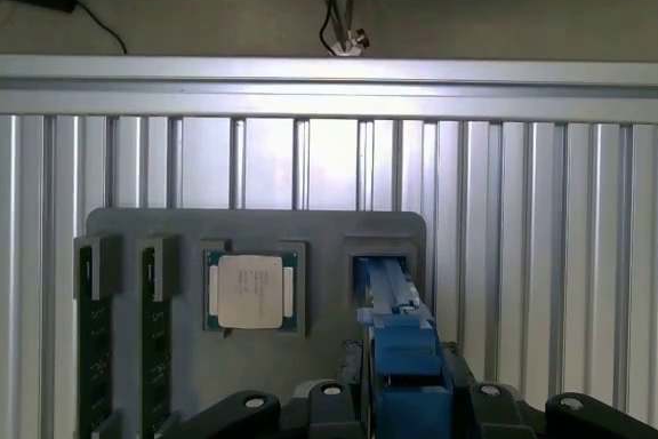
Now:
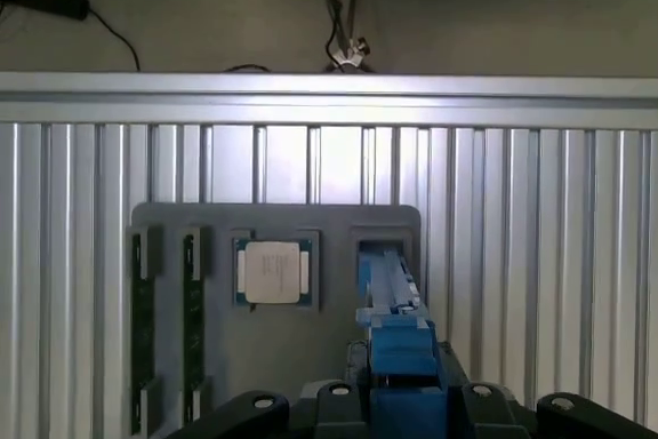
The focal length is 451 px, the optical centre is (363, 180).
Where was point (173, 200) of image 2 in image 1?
[136, 205]
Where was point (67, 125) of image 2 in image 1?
[13, 116]
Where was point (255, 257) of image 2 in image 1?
[230, 274]
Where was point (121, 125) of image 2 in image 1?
[76, 116]
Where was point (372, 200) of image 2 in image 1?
[370, 206]
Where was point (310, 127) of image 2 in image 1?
[297, 120]
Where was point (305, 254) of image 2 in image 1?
[289, 270]
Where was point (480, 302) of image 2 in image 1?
[496, 326]
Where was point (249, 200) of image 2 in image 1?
[226, 205]
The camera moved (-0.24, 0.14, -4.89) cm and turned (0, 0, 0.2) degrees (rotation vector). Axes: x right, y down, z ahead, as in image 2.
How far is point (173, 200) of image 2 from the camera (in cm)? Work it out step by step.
In image 1: (136, 205)
Lens distortion: small
Corrected for the turn = (136, 205) rotated by (0, 0, -0.2) degrees = (136, 206)
Parallax in x = 136 - 173 = -37 px
Pixels from centre = 136 - 363 = -227 px
Depth = (focal length · move right - pixels from centre · move ahead) / parallax = (451 · (-0.24) - (-227) · (-4.89)) / (-37) = (-108.24 - 1110.03) / (-37) = -1218.27 / (-37) = 32.9 cm
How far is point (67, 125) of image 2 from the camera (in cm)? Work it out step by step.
In image 1: (13, 116)
Lens distortion: small
Corrected for the turn = (13, 116) rotated by (0, 0, -0.2) degrees = (13, 117)
Parallax in x = 13 - 67 = -54 px
Pixels from centre = 13 - 363 = -350 px
Depth = (focal length · move right - pixels from centre · move ahead) / parallax = (451 · (-0.24) - (-350) · (-4.89)) / (-54) = (-108.24 - 1711.5) / (-54) = -1819.74 / (-54) = 33.7 cm
